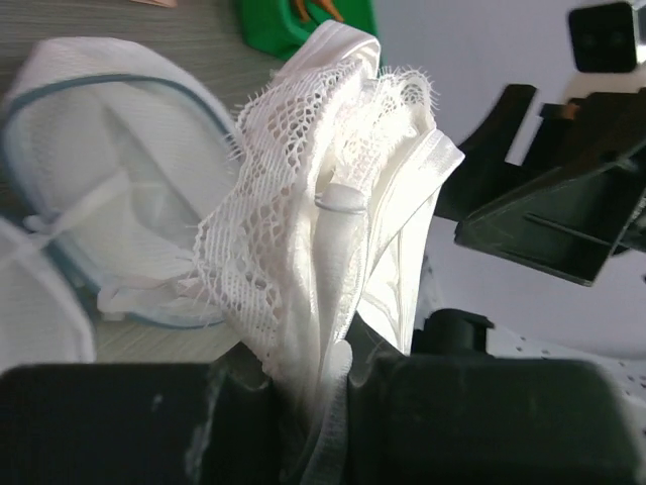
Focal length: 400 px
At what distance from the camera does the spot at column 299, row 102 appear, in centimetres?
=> The depth is 10.6 cm.
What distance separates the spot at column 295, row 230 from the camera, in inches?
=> It's roughly 3.6 in from the lens.
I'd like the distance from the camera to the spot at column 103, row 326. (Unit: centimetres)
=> It's roughly 25.1 cm from the lens.
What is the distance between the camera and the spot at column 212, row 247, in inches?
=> Approximately 4.1 in.
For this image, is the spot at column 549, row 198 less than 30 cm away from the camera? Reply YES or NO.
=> YES
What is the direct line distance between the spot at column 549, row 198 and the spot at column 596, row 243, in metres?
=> ~0.038 m
